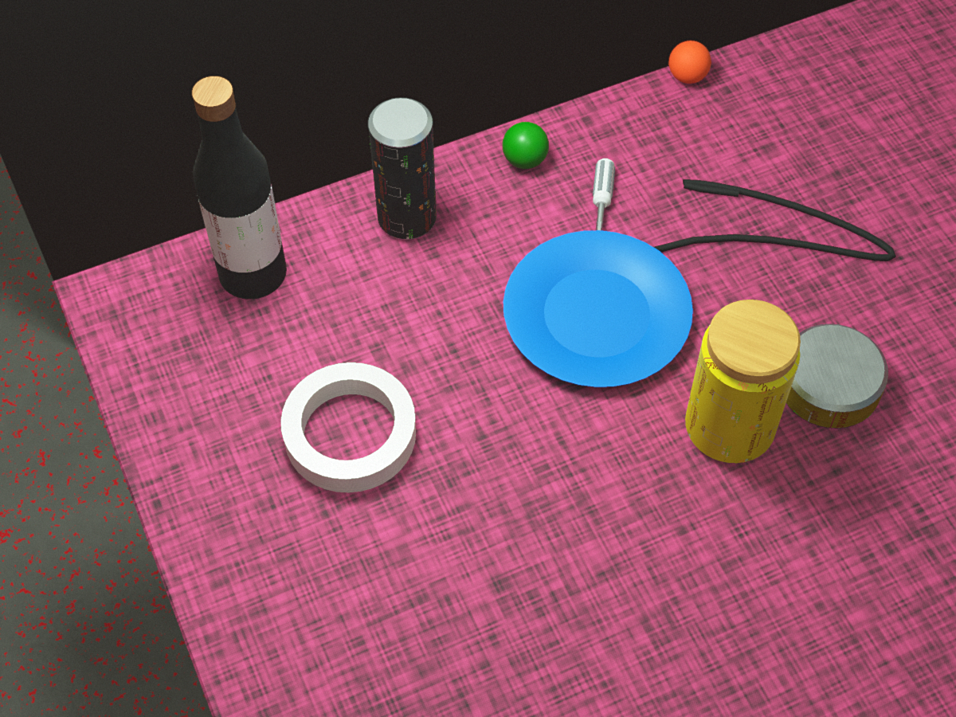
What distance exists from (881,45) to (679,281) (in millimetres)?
365

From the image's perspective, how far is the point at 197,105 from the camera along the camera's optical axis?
3.681ft

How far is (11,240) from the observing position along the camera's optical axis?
82.72 inches

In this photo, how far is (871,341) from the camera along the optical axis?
4.054ft

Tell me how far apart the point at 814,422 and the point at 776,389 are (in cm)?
12.3

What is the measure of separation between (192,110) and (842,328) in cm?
83.6

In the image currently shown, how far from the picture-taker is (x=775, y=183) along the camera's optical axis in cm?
136.9

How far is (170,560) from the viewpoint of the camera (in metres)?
1.17

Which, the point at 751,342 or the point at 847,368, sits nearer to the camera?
the point at 751,342

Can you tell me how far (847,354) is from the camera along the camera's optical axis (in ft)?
4.03

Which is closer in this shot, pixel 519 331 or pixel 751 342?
pixel 751 342

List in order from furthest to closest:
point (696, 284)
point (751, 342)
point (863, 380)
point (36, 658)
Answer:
1. point (36, 658)
2. point (696, 284)
3. point (863, 380)
4. point (751, 342)

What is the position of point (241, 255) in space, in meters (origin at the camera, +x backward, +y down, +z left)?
(-1.248, -0.086, 0.197)

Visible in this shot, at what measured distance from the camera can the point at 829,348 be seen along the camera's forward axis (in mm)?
1232

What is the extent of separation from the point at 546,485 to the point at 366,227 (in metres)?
0.30

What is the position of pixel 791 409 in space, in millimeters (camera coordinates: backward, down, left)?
(-1236, 42, -258)

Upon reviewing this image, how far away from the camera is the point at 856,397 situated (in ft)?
3.96
